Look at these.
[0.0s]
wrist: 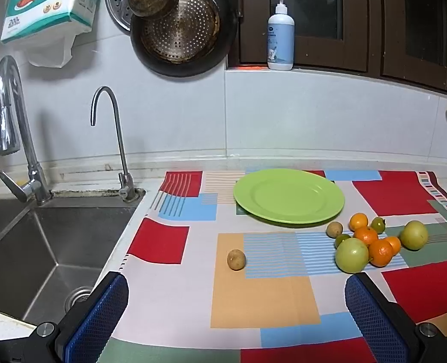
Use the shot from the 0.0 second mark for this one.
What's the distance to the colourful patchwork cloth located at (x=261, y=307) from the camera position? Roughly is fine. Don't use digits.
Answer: eleven inches
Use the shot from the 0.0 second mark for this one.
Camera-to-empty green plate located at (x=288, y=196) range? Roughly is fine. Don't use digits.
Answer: twenty inches
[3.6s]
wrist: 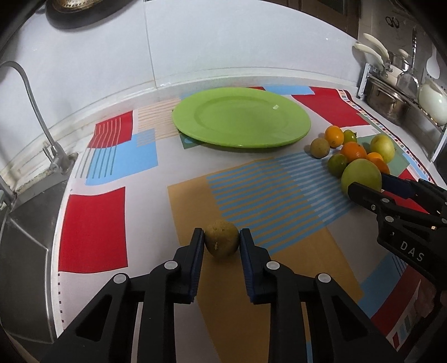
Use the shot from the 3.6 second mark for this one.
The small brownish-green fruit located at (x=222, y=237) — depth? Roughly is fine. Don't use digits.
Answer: four inches
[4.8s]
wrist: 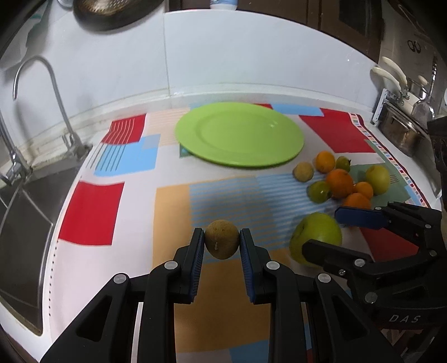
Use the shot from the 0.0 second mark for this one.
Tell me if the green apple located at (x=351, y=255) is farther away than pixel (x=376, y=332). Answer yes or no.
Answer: yes
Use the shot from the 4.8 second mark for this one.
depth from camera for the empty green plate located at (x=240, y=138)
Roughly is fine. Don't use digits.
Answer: eleven inches
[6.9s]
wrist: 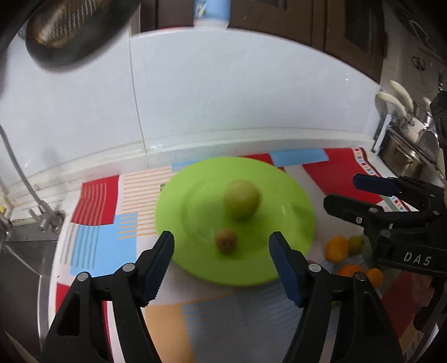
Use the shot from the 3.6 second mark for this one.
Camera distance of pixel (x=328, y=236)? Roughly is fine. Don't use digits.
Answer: five inches
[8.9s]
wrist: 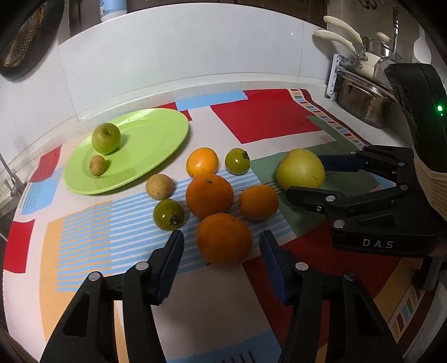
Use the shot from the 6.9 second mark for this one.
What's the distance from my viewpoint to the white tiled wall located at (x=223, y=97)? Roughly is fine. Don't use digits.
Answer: ten inches
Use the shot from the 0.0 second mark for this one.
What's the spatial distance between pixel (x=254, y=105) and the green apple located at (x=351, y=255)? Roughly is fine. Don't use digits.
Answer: fifteen inches
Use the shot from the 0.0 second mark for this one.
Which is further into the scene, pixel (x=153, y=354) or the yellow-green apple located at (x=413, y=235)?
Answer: the yellow-green apple located at (x=413, y=235)
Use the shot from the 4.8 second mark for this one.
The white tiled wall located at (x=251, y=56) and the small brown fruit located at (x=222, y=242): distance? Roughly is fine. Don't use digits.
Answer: fifteen inches
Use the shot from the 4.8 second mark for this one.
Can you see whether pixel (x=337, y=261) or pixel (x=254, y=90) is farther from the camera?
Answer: pixel (x=254, y=90)
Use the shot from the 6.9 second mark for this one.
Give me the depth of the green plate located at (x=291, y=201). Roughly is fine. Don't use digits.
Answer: nine inches
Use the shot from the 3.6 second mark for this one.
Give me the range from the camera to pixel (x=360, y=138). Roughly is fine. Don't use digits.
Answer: nine inches
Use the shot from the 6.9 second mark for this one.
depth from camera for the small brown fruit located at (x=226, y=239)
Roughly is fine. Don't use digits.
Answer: seven inches
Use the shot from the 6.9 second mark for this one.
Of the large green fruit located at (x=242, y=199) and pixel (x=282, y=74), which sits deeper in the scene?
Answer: pixel (x=282, y=74)
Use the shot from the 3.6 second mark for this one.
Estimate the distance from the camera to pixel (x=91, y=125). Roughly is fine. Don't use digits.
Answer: eleven inches
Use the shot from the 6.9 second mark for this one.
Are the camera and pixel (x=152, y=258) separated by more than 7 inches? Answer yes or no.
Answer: no
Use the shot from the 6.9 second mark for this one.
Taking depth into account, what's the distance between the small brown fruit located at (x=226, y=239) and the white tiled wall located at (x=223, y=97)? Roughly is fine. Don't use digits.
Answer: nine inches
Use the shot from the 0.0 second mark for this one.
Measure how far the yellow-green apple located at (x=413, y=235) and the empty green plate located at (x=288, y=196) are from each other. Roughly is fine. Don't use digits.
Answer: ten inches
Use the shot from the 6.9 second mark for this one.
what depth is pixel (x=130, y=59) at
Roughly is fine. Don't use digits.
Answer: seven inches
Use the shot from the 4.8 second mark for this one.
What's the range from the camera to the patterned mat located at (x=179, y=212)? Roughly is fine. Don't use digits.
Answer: seven inches
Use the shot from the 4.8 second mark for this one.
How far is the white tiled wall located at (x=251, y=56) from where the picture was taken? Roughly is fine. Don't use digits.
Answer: eleven inches
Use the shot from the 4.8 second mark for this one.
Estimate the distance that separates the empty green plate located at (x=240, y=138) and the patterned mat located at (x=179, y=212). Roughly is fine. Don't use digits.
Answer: six inches
